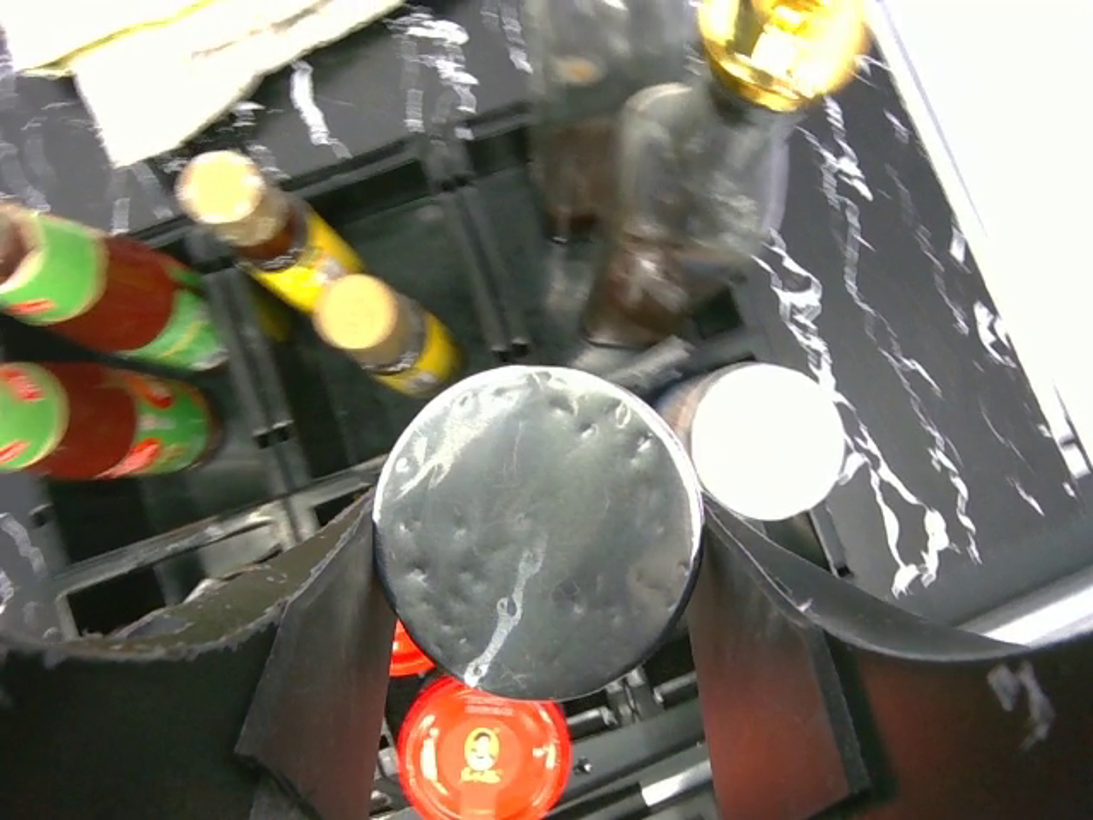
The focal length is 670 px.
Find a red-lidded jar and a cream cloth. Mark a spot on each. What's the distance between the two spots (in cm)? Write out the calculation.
Red-lidded jar: at (484, 755), depth: about 25.1 cm
Cream cloth: at (161, 67), depth: about 37.9 cm
Gap across the image: about 38.4 cm
Depth gap = 37.9 - 25.1 = 12.8 cm
Total distance = sqrt(gap across the image^2 + depth gap^2) = sqrt(38.4^2 + 12.8^2) = 40.5 cm
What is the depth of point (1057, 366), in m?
0.415
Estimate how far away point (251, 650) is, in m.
0.071
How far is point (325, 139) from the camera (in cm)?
40.7
